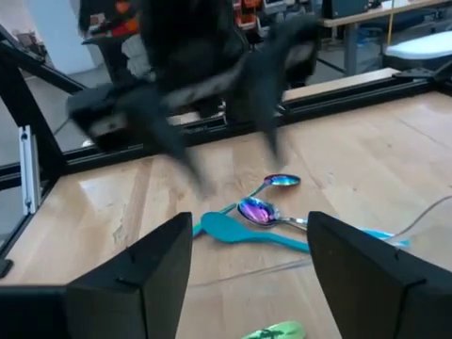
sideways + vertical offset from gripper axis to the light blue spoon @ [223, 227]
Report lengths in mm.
left by 7 millimetres, then down by 128 millimetres
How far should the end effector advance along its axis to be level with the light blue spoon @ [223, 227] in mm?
approx. 209 millimetres
